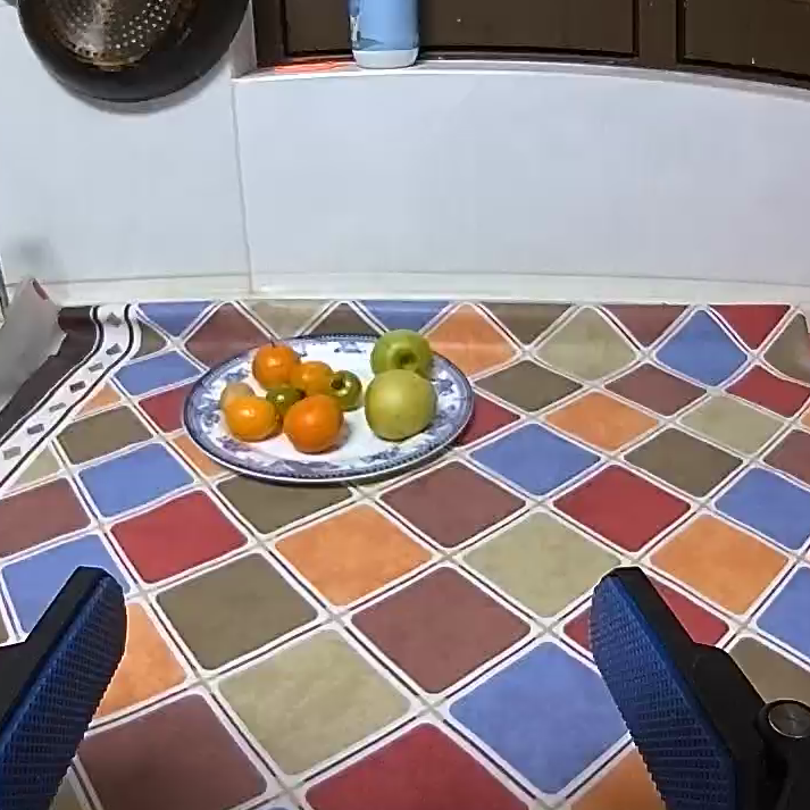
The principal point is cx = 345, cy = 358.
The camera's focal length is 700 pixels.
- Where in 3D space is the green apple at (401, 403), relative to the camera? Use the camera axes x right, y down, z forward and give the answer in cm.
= (3.0, 1.8, 47.8)
